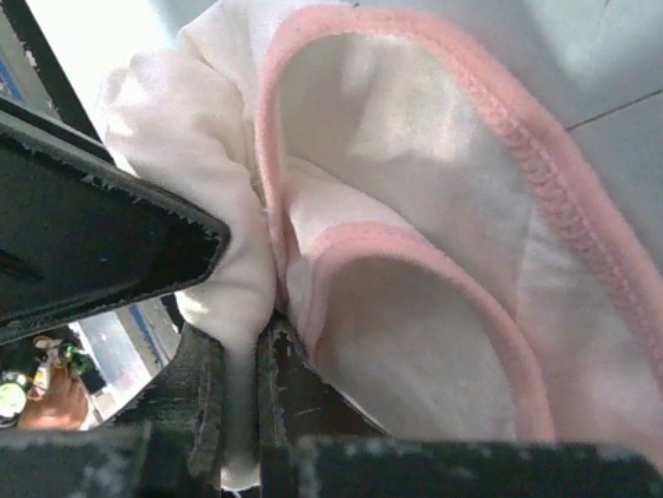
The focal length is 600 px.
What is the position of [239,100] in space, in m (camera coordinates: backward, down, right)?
(-0.112, -0.028, -0.018)

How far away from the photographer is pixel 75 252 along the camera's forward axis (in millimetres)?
104

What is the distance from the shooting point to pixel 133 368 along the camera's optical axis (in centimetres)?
43.9

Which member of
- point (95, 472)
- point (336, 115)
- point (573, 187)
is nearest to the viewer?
point (95, 472)

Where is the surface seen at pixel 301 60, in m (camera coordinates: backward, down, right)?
(-0.093, -0.029, -0.005)

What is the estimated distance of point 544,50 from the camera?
0.068m

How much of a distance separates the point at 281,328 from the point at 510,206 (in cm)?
6.1

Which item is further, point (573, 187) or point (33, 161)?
point (33, 161)

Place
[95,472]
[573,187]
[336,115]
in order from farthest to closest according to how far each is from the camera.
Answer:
[336,115] → [573,187] → [95,472]

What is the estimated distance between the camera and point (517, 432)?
0.302 ft

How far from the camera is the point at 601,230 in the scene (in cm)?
7.2

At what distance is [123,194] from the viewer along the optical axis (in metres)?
0.103

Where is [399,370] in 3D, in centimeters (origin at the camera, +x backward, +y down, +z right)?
(-10.8, 2.1, 1.2)

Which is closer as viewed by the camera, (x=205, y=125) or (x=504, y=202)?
(x=504, y=202)

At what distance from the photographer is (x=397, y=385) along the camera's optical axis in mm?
109

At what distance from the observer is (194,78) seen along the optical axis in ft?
0.362

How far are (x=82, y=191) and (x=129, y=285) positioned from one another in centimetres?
2.0

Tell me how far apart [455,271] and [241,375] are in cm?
4.0

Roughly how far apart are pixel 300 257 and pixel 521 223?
1.69 inches

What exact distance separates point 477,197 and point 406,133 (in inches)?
0.55

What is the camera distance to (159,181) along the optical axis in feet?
0.365

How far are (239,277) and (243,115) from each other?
3.2 centimetres
